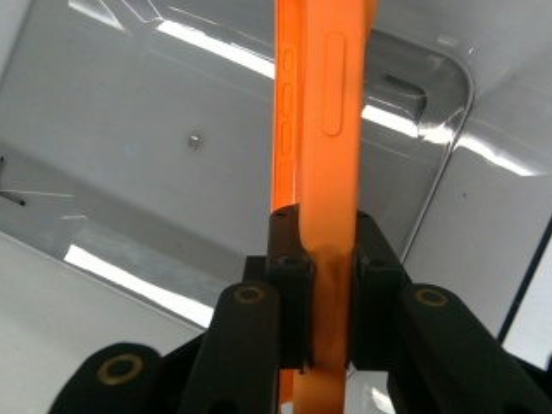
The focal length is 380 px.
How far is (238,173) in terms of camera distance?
181mm

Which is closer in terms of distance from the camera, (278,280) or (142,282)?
(278,280)

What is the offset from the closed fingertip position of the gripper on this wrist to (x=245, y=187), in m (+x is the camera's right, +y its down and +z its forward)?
(-0.025, -0.016, 0.068)

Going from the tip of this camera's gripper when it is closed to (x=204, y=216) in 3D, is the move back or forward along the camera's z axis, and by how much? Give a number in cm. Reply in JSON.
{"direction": "forward", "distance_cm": 7.1}

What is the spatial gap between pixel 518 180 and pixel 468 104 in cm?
4.1

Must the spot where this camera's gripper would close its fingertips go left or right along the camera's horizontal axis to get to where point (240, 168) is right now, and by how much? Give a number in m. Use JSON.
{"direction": "left", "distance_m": 0.027}

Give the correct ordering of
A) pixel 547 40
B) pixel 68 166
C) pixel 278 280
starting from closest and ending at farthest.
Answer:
pixel 278 280
pixel 547 40
pixel 68 166

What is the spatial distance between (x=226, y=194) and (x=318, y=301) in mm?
112

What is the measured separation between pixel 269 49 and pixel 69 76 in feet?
0.34

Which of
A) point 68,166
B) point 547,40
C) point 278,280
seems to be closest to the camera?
point 278,280

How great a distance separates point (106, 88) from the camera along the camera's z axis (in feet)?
0.62

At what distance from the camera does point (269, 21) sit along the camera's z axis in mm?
179

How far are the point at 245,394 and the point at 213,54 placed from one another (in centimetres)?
17.0

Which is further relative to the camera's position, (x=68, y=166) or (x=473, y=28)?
(x=68, y=166)

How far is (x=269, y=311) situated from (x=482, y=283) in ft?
0.46

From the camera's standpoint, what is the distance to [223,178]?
182mm

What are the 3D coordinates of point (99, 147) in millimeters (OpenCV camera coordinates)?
(-90, -30, 191)

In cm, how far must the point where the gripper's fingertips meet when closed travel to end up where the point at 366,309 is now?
4.3

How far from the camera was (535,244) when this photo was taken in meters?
0.17

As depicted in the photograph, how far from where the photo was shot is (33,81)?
196mm

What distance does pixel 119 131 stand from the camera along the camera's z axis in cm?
18.9

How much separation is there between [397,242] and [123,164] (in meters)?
0.14

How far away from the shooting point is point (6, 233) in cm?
19.8

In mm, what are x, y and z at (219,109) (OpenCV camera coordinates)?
(-27, -47, 182)

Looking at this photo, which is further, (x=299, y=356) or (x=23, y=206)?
(x=23, y=206)

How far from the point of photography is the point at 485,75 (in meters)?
0.17

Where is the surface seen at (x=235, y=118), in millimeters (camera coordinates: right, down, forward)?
(-20, -43, 181)
